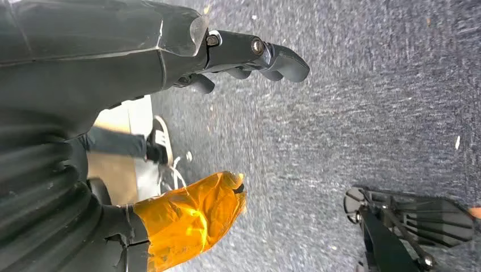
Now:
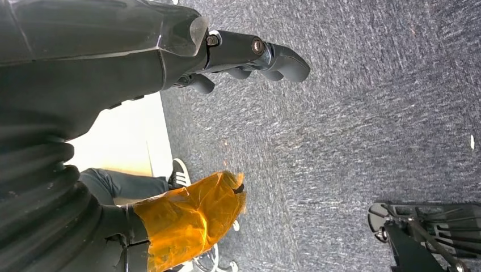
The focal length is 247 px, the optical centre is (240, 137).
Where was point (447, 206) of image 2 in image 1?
[420, 198]
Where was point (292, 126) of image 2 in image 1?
[284, 101]
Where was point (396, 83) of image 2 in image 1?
[398, 72]
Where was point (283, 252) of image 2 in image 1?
[256, 220]
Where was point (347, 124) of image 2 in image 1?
[341, 108]
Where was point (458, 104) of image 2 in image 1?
[454, 104]
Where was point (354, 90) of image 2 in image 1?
[354, 73]
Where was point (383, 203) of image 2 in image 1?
[361, 188]
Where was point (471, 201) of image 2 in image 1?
[442, 196]
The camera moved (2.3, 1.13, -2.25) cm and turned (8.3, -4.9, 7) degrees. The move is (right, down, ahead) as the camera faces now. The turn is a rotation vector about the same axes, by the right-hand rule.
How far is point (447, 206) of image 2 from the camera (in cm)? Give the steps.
Same point in image 1: (420, 198)
Lens distortion: small
Without the rotation = (420, 198) rotated by (-8.3, 4.9, -7) degrees = (473, 217)
Disparity in x = 473 − 447 = 26 px
Pixels from centre = 473 − 240 = 233 px
Depth = (focal length × move right − pixels from centre × move ahead) ÷ disparity = (247 × 2.3 − 233 × (-2.25)) ÷ 26 = (568.1 − (-524.25)) ÷ 26 = 1092.35 ÷ 26 = 42.0 cm
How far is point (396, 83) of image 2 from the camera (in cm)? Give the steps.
Same point in image 1: (398, 72)
Lens distortion: small
Without the rotation = (398, 72) rotated by (-8.3, 4.9, -7) degrees = (416, 86)
Disparity in x = 416 − 396 = 20 px
Pixels from centre = 416 − 240 = 176 px
Depth = (focal length × move right − pixels from centre × move ahead) ÷ disparity = (247 × 2.3 − 176 × (-2.25)) ÷ 20 = (568.1 − (-396)) ÷ 20 = 964.1 ÷ 20 = 48.2 cm
